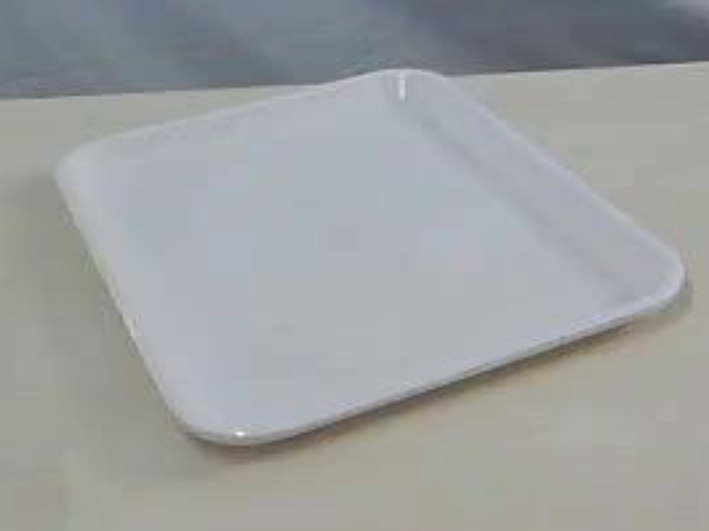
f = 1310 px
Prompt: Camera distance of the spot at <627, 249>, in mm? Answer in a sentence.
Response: The camera sees the spot at <627, 249> at a depth of 473 mm.

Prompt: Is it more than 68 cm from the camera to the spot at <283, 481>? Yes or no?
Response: No.

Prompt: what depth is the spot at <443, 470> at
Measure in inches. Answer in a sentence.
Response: The spot at <443, 470> has a depth from the camera of 15.2 in.

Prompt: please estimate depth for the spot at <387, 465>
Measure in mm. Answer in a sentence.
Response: The camera sees the spot at <387, 465> at a depth of 393 mm.

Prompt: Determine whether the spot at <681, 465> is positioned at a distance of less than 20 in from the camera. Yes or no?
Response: Yes.

